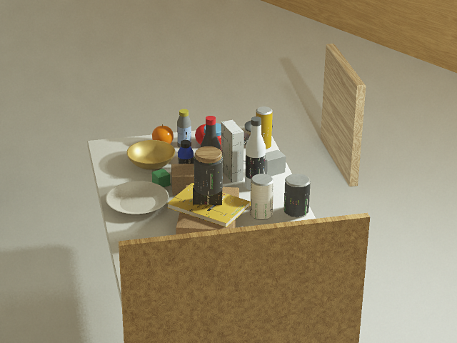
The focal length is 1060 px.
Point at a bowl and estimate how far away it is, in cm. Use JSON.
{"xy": [151, 153], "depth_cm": 339.0}
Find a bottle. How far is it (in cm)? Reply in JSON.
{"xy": [254, 152], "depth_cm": 315.1}
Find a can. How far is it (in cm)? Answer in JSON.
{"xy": [296, 195], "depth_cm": 304.9}
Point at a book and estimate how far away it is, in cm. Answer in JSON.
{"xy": [209, 211], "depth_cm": 298.9}
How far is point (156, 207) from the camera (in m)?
3.11
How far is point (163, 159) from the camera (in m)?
3.37
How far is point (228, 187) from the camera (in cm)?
313.2
